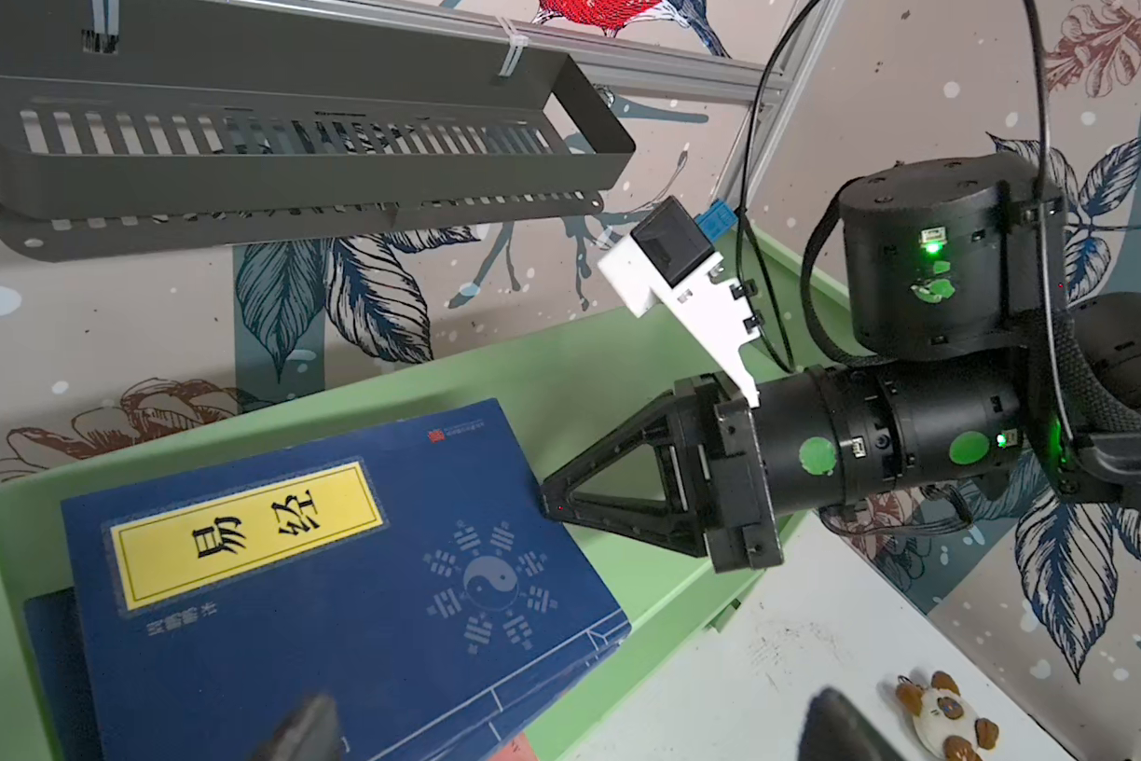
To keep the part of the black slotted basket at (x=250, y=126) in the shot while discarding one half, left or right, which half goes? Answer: right
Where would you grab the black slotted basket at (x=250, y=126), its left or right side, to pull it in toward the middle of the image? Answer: right
